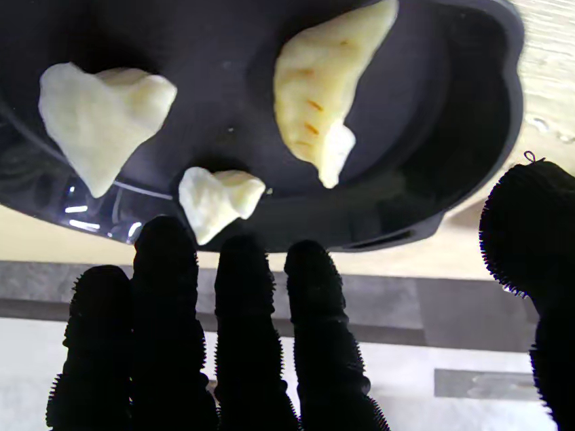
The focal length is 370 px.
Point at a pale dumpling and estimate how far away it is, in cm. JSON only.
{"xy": [327, 55], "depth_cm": 11.8}
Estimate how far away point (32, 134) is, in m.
0.168
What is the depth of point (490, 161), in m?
0.137
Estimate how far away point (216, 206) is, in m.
0.210
